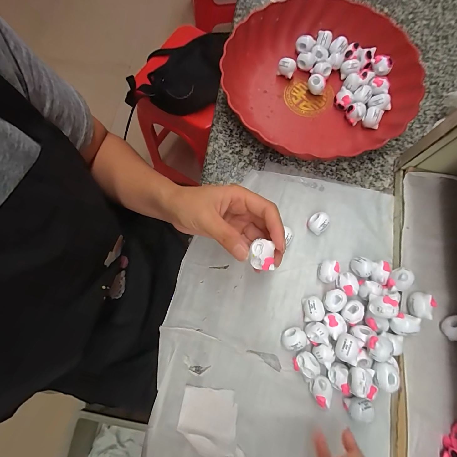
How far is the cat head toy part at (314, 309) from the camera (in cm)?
26.9
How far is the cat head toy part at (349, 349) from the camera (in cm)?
24.3
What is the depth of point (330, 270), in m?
0.27
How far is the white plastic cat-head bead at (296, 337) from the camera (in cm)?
26.1
